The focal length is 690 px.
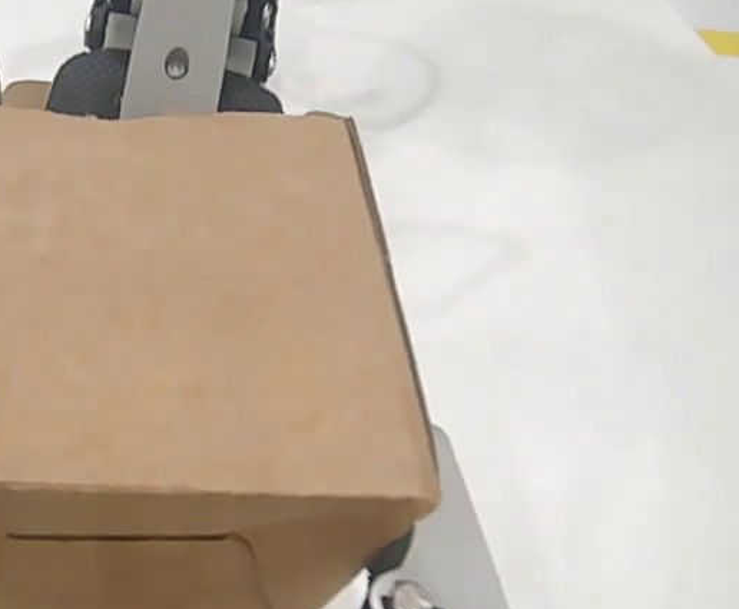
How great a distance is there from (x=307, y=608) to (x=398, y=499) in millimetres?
39

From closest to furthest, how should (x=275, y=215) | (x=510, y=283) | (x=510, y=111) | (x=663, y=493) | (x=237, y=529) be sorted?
(x=237, y=529), (x=275, y=215), (x=663, y=493), (x=510, y=283), (x=510, y=111)

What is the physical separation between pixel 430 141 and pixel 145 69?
163 millimetres

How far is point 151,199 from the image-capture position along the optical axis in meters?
0.11

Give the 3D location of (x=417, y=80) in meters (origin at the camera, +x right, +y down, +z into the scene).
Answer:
(0.017, -0.090, 0.319)

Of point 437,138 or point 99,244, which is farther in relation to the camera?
point 437,138

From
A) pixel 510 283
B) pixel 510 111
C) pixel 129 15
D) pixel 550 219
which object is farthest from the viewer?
pixel 510 111

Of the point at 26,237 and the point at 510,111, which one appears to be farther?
the point at 510,111

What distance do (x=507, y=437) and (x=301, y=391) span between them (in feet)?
0.42

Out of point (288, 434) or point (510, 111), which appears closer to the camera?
point (288, 434)

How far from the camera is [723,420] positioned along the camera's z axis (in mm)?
236

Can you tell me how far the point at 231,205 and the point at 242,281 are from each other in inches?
0.68

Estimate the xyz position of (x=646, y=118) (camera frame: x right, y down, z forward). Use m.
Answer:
(0.109, -0.074, 0.344)

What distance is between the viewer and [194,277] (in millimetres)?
100

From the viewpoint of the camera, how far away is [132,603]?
10.2 cm

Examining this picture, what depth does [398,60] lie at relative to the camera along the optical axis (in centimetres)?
32.6

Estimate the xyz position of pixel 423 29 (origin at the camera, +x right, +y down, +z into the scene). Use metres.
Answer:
(0.021, -0.121, 0.348)

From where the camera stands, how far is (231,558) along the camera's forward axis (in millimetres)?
92

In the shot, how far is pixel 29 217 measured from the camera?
100 millimetres

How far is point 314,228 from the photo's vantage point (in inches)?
4.54

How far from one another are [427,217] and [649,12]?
0.22m

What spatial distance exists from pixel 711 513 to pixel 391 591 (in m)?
0.15

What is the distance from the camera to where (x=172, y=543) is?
0.283ft
